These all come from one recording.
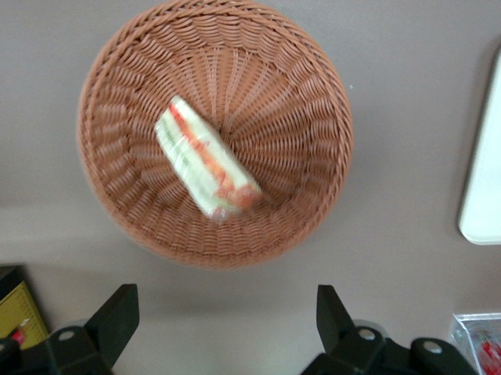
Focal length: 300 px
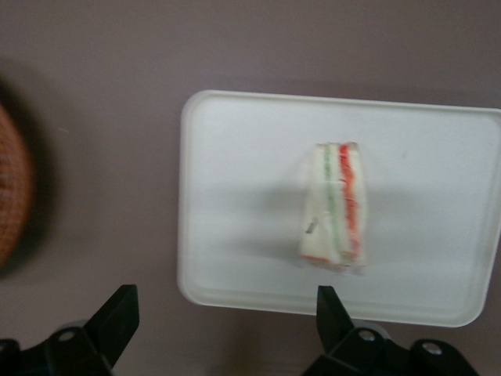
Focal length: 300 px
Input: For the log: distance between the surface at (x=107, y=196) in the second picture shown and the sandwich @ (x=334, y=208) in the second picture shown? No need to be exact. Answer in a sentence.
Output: distance from the surface at (x=107, y=196) in the second picture shown to the sandwich @ (x=334, y=208) in the second picture shown is roughly 0.28 metres
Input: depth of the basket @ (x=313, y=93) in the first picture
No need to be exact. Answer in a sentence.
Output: The basket @ (x=313, y=93) in the first picture is at a depth of 0.33 metres.
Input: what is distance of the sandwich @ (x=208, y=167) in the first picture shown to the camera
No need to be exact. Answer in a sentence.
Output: The range from the camera to the sandwich @ (x=208, y=167) in the first picture shown is 0.28 metres.
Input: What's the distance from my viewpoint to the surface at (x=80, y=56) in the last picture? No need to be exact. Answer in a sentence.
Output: The camera is separated from the surface at (x=80, y=56) in the last picture by 0.35 metres.
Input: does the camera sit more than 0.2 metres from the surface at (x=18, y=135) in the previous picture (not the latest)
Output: yes
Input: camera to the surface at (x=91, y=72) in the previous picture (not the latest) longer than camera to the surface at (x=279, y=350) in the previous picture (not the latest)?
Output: no
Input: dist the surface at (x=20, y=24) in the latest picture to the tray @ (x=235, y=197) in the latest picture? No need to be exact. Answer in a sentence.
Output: distance from the surface at (x=20, y=24) in the latest picture to the tray @ (x=235, y=197) in the latest picture is roughly 0.32 metres
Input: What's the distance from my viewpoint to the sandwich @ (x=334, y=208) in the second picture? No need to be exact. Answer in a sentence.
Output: The z-distance from the camera to the sandwich @ (x=334, y=208) in the second picture is 0.35 metres.
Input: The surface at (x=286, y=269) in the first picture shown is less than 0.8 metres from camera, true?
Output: yes
